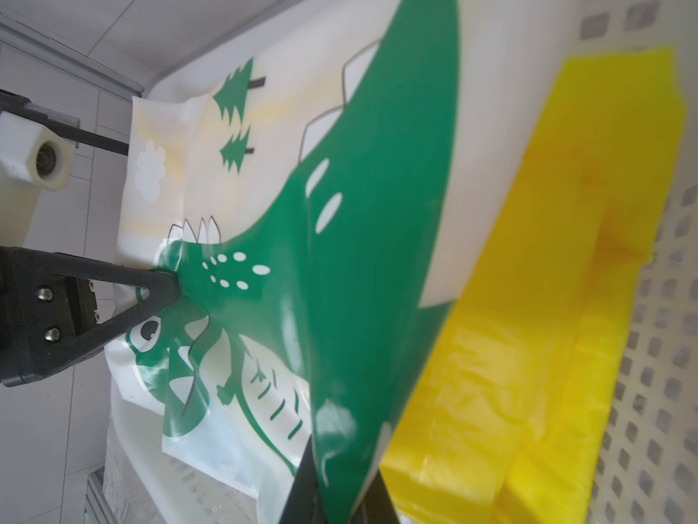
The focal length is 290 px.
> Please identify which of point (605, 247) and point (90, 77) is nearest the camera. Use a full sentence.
Of point (605, 247) and point (90, 77), the one in front from the camera's view is point (605, 247).
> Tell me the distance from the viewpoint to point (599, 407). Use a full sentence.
The z-distance from the camera to point (599, 407) is 0.121 metres.
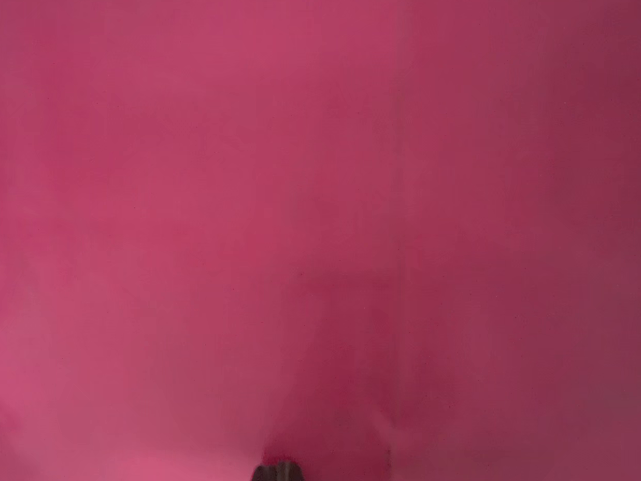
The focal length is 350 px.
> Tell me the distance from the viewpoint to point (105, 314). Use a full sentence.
The z-distance from the camera to point (105, 314) is 0.083 metres.
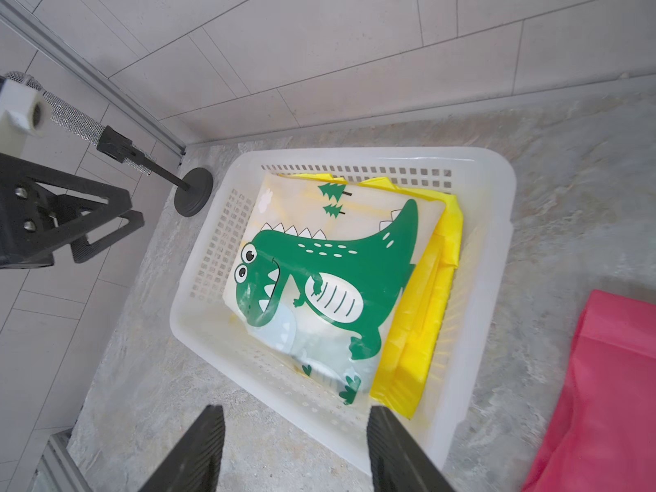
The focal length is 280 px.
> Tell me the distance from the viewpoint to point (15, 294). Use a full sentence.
The z-distance from the camera to point (15, 294) is 0.502 metres.
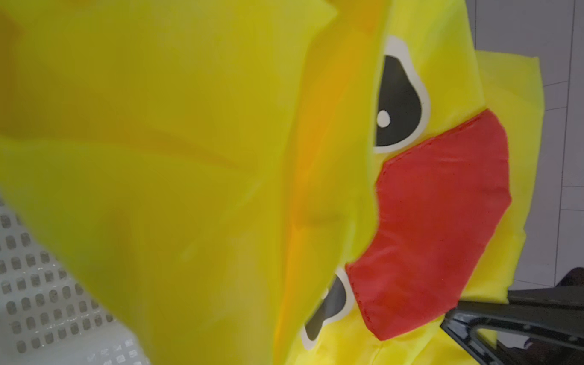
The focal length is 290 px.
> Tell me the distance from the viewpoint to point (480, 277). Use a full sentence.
The z-distance from the camera to point (480, 277) is 0.185 metres.
